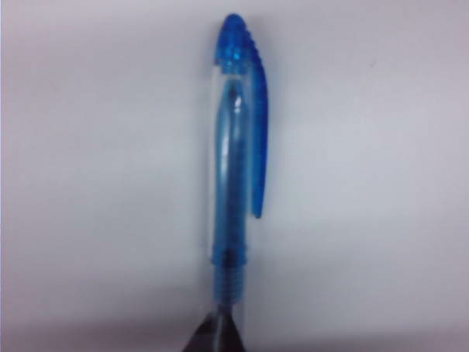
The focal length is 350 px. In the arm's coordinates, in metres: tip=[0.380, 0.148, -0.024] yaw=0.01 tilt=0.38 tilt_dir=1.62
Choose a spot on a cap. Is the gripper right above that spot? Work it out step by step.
Cap: pixel (236, 116)
Spot straight below the gripper: (227, 287)
Error right in the image ≈ 0.004 m
Error up in the image ≈ 0.055 m
Image right, in the arm's axes = (cos(yaw), sin(yaw)) = (cos(0.01), sin(0.01)) = (1.000, 0.010)
Image up, in the arm's axes = (-sin(yaw), cos(yaw)) = (-0.010, 1.000)
Move = error right * image right + error up * image up = 0.004 * (1.000, 0.010) + 0.055 * (-0.010, 1.000) = (0.003, 0.055) m
Target = tip + move = (0.380, 0.148) + (0.003, 0.055) = (0.383, 0.203) m
Distance to move = sqrt(0.003^2 + 0.055^2) = 0.055 m
Lined up (within 0.02 m)? 0.055 >= 0.02, so no
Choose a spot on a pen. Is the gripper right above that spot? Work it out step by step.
Pen: pixel (230, 155)
Spot straight below the gripper: (227, 287)
Error right in the image ≈ 0.001 m
Error up in the image ≈ 0.044 m
Image right, in the arm's axes = (cos(yaw), sin(yaw)) = (cos(0.01), sin(0.01)) = (1.000, 0.010)
Image up, in the arm's axes = (-sin(yaw), cos(yaw)) = (-0.010, 1.000)
Move = error right * image right + error up * image up = 0.001 * (1.000, 0.010) + 0.044 * (-0.010, 1.000) = (0.001, 0.044) m
Target = tip + move = (0.380, 0.148) + (0.001, 0.044) = (0.381, 0.192) m
Distance to move = sqrt(0.001^2 + 0.044^2) = 0.044 m
Lined up (within 0.02 m)? 0.044 >= 0.02, so no
